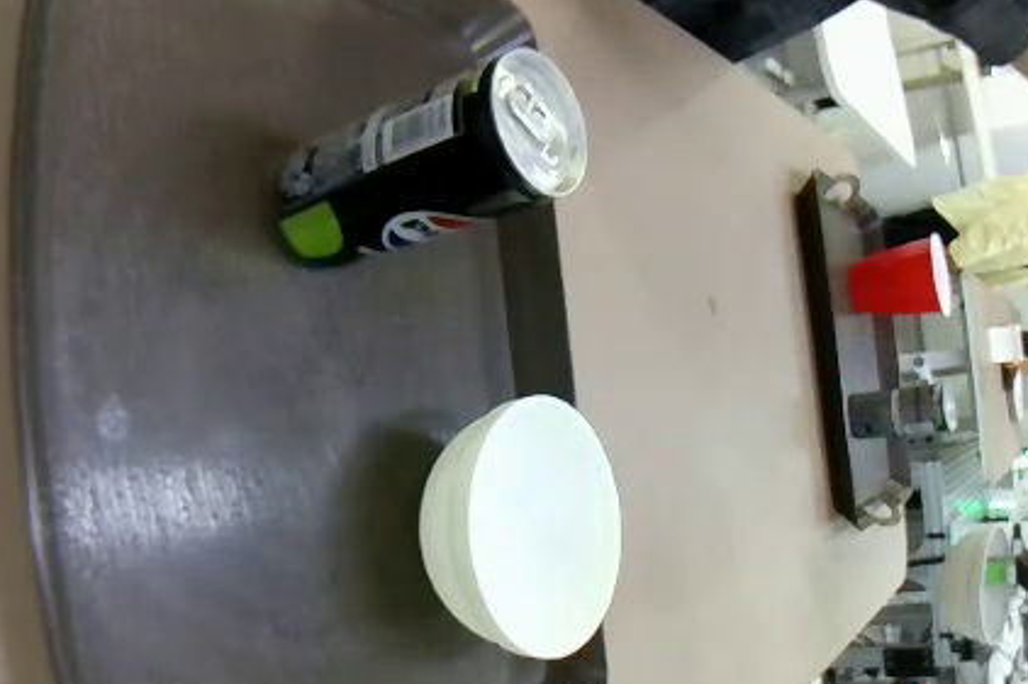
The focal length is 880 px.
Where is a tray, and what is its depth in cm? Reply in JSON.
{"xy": [239, 412], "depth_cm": 31.1}
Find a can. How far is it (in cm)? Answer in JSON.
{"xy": [493, 142], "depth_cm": 26.5}
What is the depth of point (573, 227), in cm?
51.6
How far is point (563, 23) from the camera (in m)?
0.524
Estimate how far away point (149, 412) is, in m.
0.276
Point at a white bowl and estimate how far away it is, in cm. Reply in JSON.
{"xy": [520, 507], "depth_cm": 36.8}
